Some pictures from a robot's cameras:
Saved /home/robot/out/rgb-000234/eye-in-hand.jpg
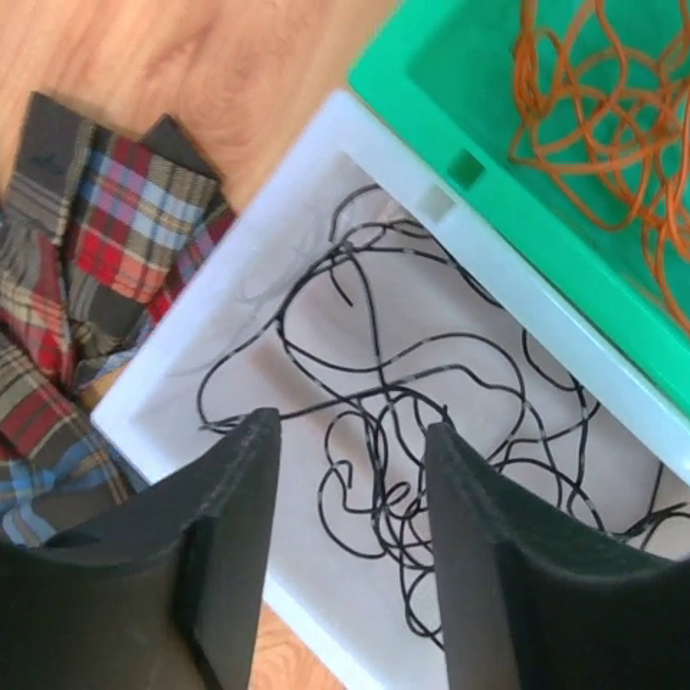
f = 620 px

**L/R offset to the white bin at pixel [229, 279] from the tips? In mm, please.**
33 mm to the left

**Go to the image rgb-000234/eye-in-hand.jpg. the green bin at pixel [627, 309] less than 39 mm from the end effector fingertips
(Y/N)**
N

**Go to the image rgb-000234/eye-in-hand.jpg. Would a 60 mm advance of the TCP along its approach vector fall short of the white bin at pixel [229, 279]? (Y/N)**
N

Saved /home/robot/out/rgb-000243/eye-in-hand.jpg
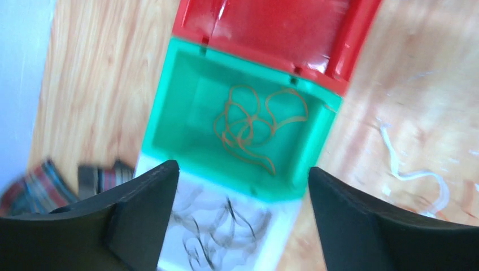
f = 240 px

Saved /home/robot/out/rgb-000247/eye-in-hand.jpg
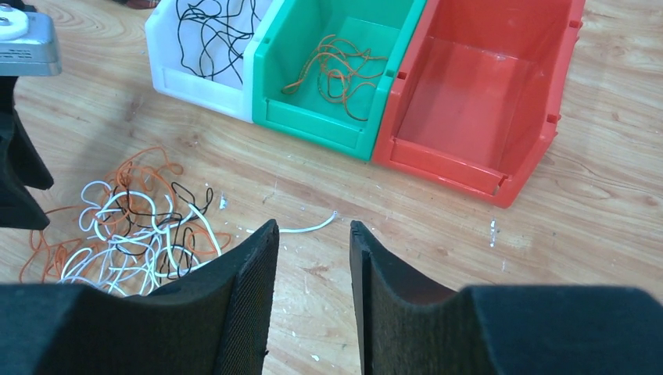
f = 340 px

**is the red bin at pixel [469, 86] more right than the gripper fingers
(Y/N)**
Y

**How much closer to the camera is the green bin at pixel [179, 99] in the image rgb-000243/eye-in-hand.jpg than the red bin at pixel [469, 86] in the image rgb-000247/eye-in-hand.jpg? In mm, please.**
66 mm

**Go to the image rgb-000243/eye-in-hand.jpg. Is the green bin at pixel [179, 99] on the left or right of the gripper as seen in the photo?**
left

